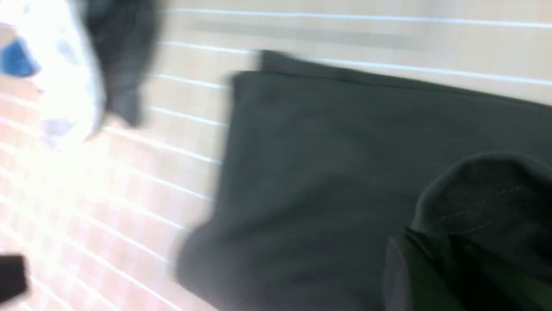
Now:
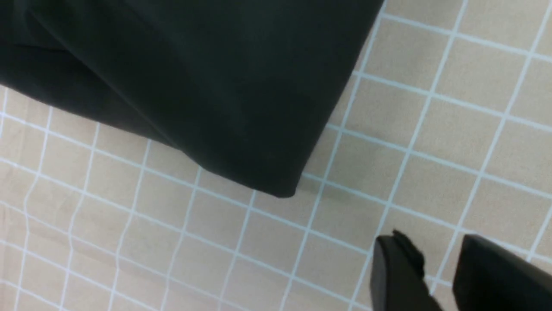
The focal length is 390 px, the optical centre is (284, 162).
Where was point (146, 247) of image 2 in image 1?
out of view
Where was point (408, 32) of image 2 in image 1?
out of view
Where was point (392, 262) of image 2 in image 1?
on the gripper
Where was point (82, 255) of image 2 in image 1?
out of view
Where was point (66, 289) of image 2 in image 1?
out of view
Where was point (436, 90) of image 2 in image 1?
out of view
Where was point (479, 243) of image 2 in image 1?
on the gripper
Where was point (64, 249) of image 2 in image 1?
out of view
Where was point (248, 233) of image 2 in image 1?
out of view
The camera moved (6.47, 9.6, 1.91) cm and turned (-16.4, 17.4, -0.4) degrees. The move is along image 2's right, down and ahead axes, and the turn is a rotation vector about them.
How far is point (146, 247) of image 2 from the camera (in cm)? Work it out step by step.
Same point in image 1: out of view, so can't triangulate
Depth by eye ≈ 32.7 cm
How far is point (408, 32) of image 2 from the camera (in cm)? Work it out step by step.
Same point in image 1: out of view, so can't triangulate
Depth by eye ≈ 25.6 cm
